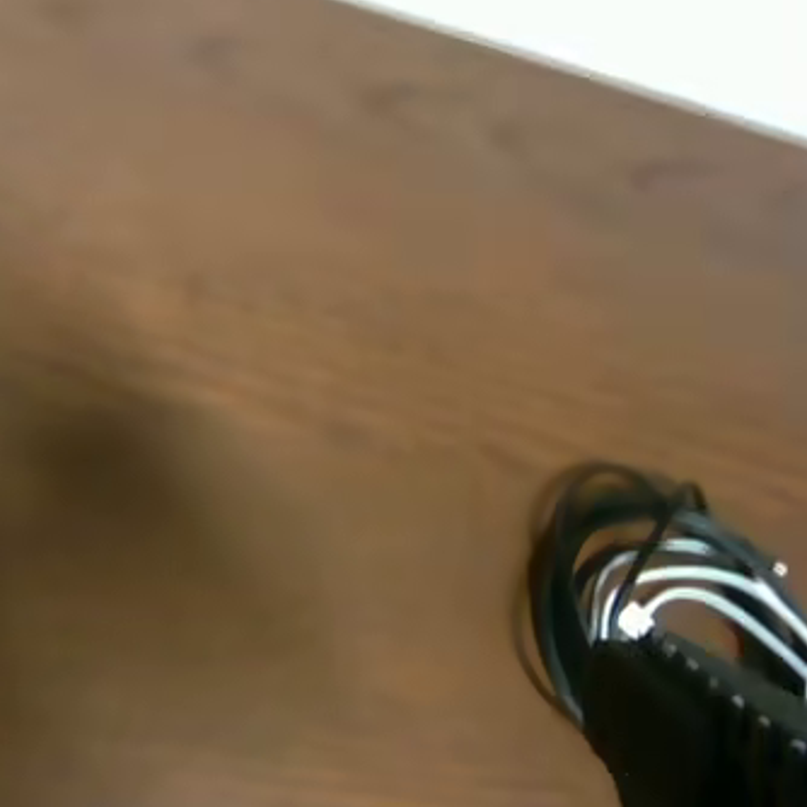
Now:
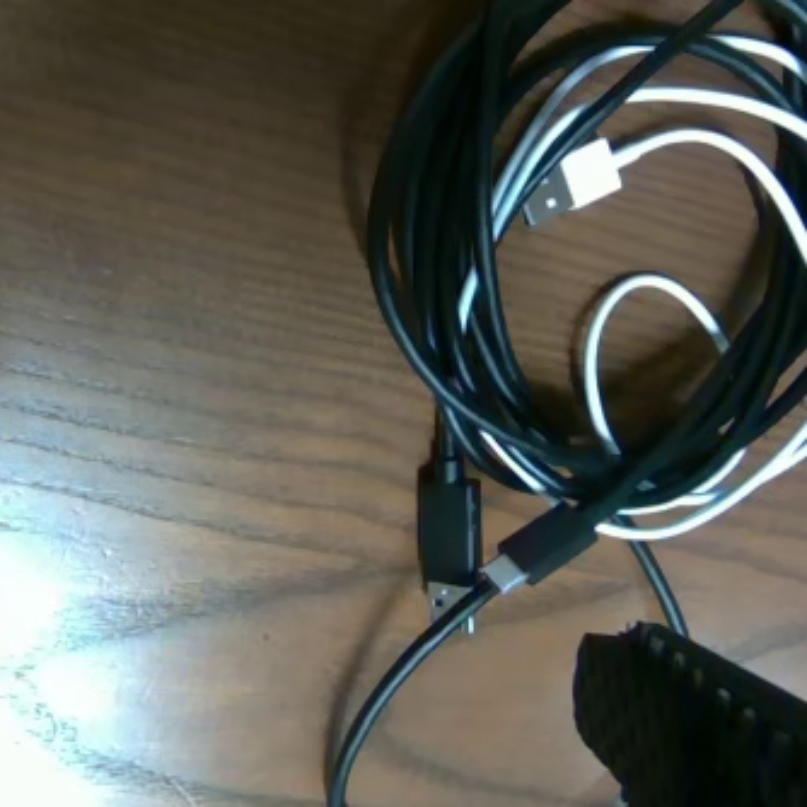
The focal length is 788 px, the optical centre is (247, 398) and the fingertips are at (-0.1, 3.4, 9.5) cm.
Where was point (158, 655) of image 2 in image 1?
out of view
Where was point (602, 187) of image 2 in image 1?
[643, 625]
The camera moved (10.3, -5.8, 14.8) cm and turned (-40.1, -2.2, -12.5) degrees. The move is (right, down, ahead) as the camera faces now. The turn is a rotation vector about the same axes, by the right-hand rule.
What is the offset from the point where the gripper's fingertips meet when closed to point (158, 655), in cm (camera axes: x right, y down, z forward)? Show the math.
In image 1: out of view, so can't triangulate
Depth ≈ 19.5 cm
Right of the camera = (x - centre x) * depth / focal length = (158 - 247) * 19.5 / 788 = -2.2 cm
Down from the camera = (y - centre y) * depth / focal length = (655 - 398) * 19.5 / 788 = 6.4 cm
From the fingertips = (right, down, depth) - fingertips = (-2.2, 6.4, 19.5) - (-0.1, 3.4, 9.5) = (-2.1, 3.0, 10.0) cm
Is that point where the fingertips would close? no
